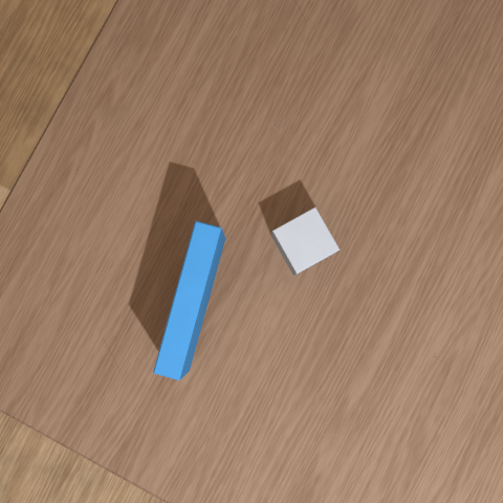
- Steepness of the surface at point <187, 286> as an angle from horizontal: 0°
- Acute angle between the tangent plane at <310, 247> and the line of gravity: 90°
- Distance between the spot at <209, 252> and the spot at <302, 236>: 6 cm
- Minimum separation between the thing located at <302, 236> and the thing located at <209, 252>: 3 cm
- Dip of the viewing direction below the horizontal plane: 85°
